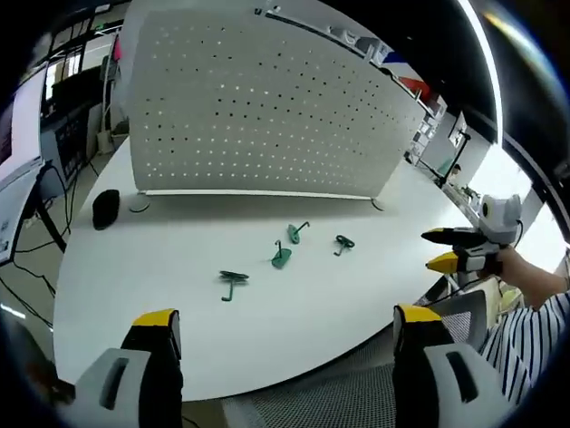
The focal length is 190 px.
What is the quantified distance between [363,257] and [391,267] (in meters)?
0.088

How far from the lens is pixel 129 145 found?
45.1cm

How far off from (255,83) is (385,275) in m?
0.468

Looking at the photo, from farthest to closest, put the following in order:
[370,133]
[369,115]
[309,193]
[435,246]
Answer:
[435,246], [309,193], [370,133], [369,115]

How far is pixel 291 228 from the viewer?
0.386 metres

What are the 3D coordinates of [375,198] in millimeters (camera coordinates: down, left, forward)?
(-60, -332, 647)

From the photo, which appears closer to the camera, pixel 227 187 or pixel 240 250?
pixel 240 250

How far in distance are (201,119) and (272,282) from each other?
0.303m

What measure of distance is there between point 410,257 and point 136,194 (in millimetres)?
721

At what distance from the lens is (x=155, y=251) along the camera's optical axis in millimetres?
260

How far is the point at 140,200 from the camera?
12.58 inches

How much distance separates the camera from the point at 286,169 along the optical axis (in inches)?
16.83

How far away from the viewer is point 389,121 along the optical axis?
0.409 metres

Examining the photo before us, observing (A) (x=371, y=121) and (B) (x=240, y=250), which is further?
(A) (x=371, y=121)

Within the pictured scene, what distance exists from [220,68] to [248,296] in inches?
14.29

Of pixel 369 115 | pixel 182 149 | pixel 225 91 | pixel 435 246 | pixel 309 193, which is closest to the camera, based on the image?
pixel 225 91

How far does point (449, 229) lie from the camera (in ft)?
0.849

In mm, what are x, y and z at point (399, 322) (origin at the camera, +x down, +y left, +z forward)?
(56, -60, 76)

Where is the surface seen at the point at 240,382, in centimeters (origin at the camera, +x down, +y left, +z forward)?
(20.7, 5.5, 16.4)

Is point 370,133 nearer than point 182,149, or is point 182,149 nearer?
point 182,149

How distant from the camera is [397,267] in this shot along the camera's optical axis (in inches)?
15.97

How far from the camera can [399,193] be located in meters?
0.798

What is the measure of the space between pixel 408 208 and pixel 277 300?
0.721 metres
